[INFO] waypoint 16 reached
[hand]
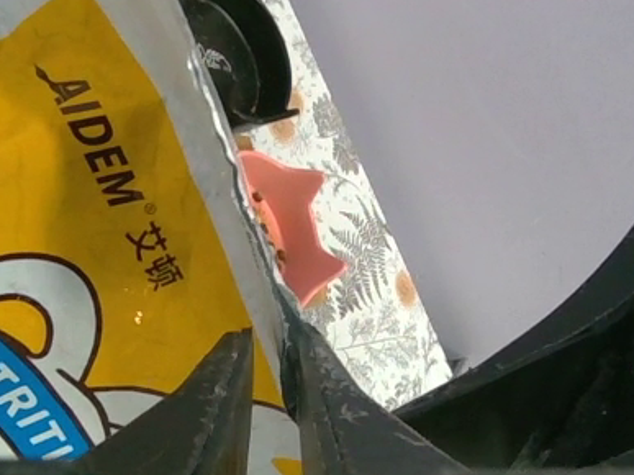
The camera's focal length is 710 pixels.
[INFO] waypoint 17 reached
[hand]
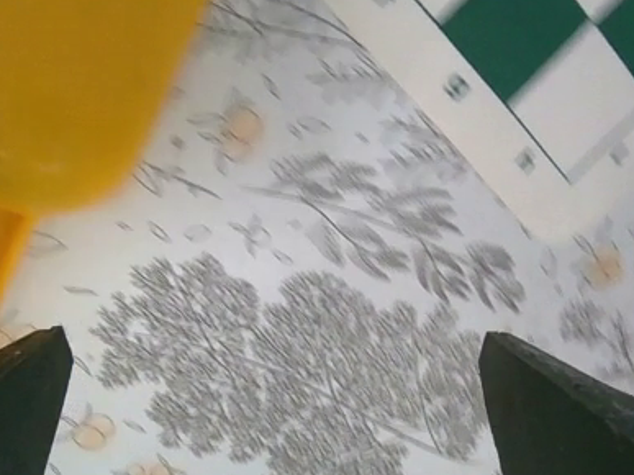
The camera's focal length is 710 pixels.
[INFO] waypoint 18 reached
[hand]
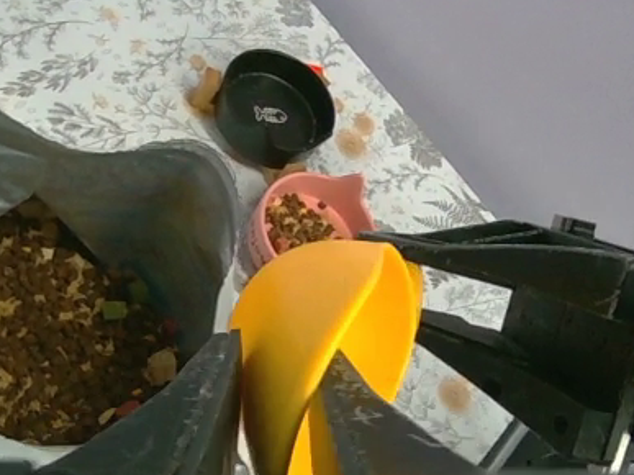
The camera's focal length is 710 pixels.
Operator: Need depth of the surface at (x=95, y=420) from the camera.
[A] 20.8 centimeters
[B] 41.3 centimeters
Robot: B
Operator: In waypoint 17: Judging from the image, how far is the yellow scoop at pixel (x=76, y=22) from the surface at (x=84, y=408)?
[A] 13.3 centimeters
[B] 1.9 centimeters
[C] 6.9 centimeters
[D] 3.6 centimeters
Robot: A
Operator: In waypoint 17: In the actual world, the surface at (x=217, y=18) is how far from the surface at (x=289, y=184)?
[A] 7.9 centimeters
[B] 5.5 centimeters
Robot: B
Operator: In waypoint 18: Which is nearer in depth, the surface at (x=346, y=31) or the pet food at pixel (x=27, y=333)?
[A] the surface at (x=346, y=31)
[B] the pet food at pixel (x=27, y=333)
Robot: B
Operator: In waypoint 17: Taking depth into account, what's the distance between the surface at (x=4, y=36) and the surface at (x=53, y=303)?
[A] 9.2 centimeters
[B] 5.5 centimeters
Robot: A
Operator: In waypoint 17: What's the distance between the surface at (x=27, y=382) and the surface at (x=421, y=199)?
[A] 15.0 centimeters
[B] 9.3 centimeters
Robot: A
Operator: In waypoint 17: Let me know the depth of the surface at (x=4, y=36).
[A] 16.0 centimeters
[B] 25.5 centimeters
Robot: A
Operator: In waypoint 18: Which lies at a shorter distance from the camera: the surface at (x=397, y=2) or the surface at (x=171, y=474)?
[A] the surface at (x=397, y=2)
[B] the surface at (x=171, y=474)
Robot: B
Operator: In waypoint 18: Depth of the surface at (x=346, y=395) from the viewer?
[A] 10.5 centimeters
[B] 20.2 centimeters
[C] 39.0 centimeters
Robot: A
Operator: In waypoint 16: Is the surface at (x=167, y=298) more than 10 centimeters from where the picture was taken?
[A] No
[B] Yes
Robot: B
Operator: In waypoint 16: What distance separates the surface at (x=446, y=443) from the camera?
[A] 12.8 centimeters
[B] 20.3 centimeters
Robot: B
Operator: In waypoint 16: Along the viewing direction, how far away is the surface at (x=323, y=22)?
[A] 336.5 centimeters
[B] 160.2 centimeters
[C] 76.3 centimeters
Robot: C
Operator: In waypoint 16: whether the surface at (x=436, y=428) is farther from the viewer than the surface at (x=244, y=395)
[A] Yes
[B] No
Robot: A
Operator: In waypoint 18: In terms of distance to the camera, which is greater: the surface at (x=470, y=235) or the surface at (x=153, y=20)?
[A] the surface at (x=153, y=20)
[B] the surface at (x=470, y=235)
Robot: A
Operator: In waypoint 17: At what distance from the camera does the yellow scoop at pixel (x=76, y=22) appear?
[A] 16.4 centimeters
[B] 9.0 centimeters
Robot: A
